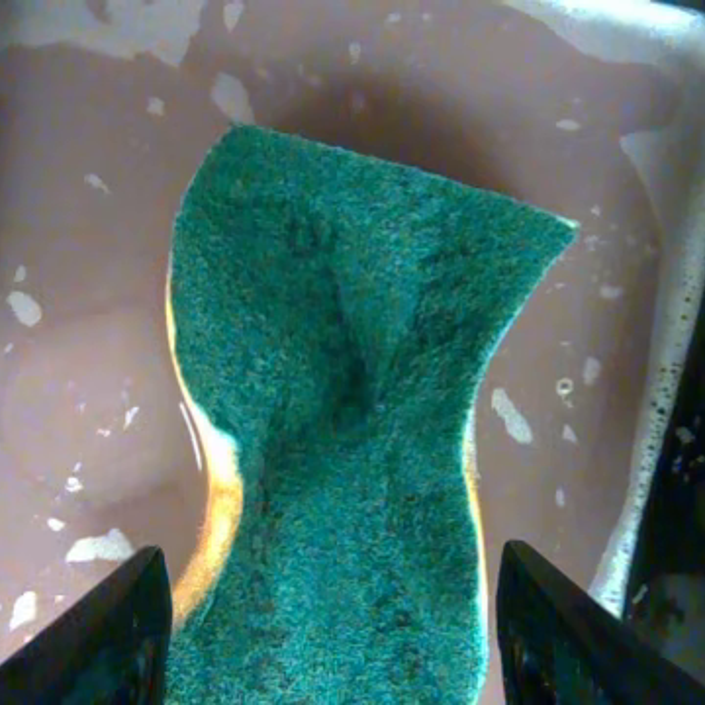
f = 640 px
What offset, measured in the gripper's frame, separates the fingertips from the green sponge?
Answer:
Right: 0.005 metres, then up: 0.036 metres, then forward: 0.037 metres.
